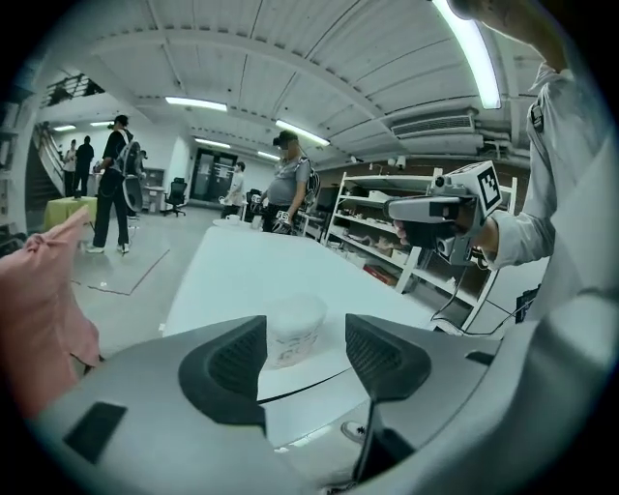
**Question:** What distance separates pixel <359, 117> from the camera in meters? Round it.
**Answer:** approximately 2.3 m

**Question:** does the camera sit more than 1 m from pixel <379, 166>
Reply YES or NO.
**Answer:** YES

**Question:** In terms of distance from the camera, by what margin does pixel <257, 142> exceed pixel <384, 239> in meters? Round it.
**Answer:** approximately 2.6 m

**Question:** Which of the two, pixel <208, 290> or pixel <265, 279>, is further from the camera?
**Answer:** pixel <265, 279>

